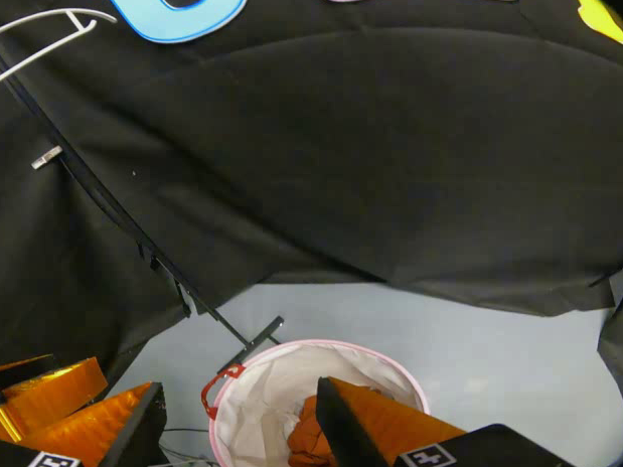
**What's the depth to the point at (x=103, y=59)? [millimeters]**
487

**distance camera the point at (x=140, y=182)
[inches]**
31.5

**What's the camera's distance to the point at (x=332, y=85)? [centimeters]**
49.9

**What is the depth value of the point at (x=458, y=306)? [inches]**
37.2

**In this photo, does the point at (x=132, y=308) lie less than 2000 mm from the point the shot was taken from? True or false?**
true

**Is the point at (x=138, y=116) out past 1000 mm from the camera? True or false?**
false

